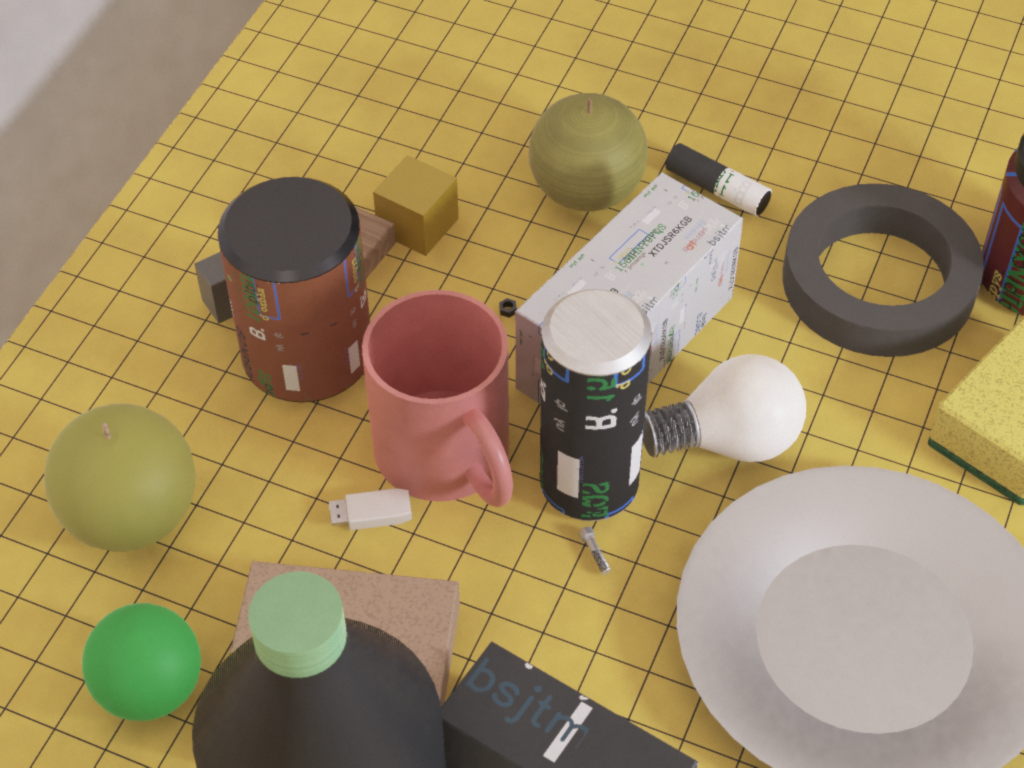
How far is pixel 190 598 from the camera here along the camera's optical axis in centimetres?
95.6

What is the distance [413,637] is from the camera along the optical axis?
91.3 centimetres

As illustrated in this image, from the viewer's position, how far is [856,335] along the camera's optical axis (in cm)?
104.0

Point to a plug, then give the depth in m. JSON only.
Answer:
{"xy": [371, 509], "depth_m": 0.978}

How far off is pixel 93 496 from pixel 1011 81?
0.638 m

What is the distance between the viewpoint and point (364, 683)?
2.021ft

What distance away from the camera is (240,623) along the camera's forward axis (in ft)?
3.014

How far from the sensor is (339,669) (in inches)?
23.78

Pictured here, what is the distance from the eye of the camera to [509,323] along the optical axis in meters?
1.066

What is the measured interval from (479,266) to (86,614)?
12.09 inches

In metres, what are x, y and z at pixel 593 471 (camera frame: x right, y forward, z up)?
(0.041, 0.942, -0.044)

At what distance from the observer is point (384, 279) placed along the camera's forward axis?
1.086 meters

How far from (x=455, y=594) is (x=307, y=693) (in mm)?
328

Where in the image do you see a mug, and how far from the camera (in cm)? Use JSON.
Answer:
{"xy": [440, 365], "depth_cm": 101.3}

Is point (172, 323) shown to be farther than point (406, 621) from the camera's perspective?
Yes

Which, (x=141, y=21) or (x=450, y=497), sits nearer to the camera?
(x=450, y=497)

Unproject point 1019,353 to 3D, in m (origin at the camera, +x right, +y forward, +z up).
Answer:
(0.274, 1.003, 0.016)

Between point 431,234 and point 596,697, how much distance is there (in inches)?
12.19
